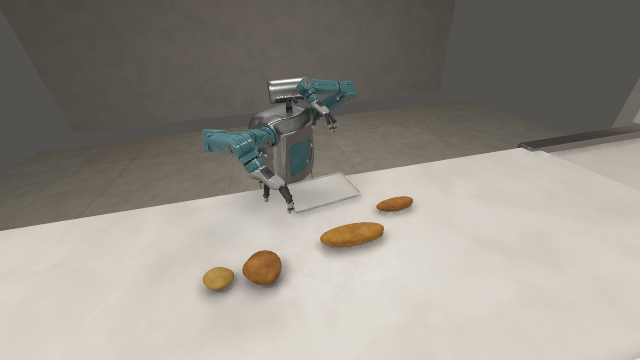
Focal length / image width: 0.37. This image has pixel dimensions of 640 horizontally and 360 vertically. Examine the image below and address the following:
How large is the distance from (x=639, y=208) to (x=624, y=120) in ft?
9.911

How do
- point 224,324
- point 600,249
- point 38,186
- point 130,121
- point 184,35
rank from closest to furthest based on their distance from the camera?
point 224,324 → point 600,249 → point 38,186 → point 184,35 → point 130,121

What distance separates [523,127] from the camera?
421.5cm

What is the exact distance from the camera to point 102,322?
2.469 ft

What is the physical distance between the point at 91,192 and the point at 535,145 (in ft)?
14.862

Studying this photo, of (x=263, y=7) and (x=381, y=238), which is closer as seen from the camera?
(x=381, y=238)

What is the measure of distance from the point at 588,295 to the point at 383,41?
241.42 inches

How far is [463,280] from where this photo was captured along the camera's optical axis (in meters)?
0.807

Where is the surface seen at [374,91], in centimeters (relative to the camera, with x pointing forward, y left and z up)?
(626.2, -136.2, 221.2)

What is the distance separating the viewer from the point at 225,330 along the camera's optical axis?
712mm

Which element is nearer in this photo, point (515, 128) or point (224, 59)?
point (515, 128)

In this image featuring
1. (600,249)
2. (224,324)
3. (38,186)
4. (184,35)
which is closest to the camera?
(224,324)

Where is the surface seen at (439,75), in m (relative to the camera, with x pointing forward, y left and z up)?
(6.422, -3.063, 2.679)

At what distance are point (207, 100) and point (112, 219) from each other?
197.11 inches

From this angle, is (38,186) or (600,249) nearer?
(600,249)

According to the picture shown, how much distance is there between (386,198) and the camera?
1213 mm

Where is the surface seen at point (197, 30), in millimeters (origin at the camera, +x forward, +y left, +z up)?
(4895, 2393, 2921)

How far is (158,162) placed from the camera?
3.814 m

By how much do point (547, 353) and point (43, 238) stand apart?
1847 mm

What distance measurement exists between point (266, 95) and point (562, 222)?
18.540 feet

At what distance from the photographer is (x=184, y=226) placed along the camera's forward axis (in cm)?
111.5

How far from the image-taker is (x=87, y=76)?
16.012 ft

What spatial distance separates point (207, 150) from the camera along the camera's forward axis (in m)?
0.970
